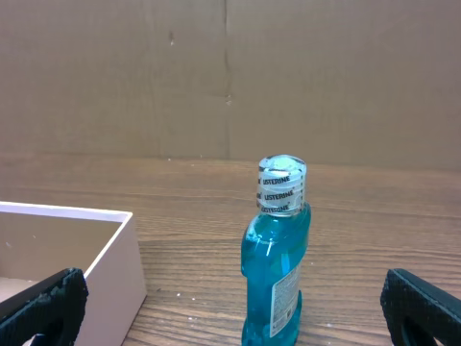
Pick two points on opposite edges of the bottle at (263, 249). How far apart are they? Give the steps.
Actual span ≈ 4.5 cm
Endpoints: (241, 247), (305, 254)
Span in the image = √((305 - 241)² + (254 - 247)²) = 64 px
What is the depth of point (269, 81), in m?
0.558
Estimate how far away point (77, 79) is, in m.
0.613
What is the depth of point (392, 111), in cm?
54.8
